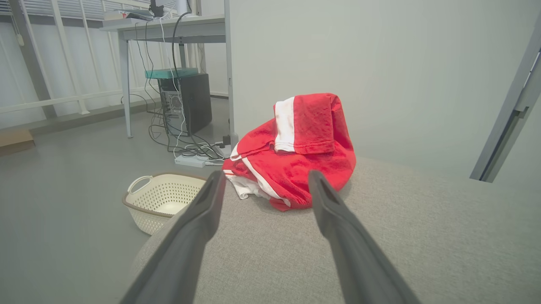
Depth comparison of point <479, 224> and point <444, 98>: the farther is point <444, 98>.
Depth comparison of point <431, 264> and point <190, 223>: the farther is point <431, 264>.
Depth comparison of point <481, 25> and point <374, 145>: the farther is point <374, 145>.
